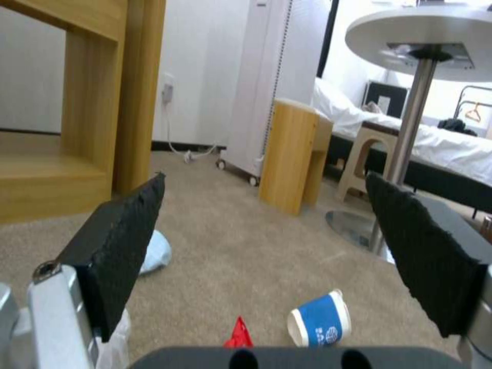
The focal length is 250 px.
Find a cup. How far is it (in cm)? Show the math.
Pixel: (321, 320)
Edge pixels: (290, 337), (348, 310)
Size in pixels = √((348 - 290)² + (337 - 310)²) = 64 px
Physical size ≈ 13.4 cm
Depth = focal length · physical size / size in pixels = 250 · 13.4 / 64 = 52.3 cm
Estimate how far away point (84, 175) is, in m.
0.724
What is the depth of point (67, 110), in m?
0.918
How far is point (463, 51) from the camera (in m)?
1.025
